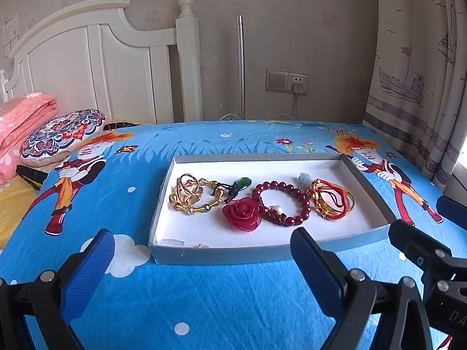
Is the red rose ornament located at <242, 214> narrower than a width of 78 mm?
yes
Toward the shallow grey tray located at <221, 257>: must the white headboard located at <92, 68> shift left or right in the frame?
right
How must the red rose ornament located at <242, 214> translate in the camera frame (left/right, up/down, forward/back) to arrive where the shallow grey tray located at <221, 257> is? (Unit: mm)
26 mm left / 35 mm down / 38 mm back
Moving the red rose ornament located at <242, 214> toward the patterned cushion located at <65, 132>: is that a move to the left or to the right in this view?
left
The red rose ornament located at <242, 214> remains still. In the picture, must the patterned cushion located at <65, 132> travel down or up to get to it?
down
